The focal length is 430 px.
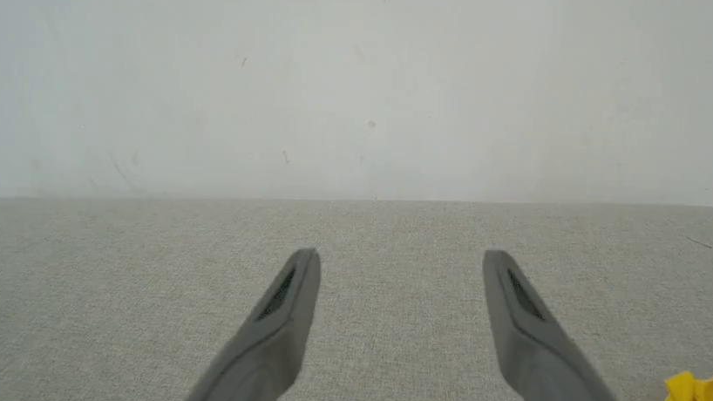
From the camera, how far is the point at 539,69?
47.7 centimetres

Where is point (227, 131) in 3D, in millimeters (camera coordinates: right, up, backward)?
(-173, 94, -608)

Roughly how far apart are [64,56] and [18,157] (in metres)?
0.22

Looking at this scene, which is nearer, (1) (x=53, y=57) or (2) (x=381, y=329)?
(2) (x=381, y=329)

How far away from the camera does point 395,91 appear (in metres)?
0.53

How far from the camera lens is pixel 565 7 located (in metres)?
0.44

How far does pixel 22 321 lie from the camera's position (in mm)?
323

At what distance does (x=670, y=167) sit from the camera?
50.0 centimetres

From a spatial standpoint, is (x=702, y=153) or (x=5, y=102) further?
(x=5, y=102)

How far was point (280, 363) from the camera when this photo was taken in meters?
0.08

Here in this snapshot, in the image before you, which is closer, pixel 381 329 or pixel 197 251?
pixel 381 329

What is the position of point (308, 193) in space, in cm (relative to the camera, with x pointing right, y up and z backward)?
(-6.9, 0.9, -63.4)

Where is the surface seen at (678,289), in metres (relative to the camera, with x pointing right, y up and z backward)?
(0.242, -0.068, -0.296)

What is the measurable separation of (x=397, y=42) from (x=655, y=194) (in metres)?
0.39

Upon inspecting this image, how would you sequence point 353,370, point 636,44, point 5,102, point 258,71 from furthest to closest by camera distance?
point 5,102 > point 258,71 > point 636,44 > point 353,370

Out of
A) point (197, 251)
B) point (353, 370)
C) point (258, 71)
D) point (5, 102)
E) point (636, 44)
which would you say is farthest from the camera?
point (5, 102)

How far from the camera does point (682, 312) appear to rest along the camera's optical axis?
10.80 inches

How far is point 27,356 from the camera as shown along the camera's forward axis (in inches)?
11.49

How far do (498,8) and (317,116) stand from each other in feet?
0.83

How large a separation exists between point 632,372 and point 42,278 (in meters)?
0.44

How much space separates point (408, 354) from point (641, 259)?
0.727 ft

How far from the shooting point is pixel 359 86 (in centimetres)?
53.5

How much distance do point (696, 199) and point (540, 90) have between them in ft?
0.85
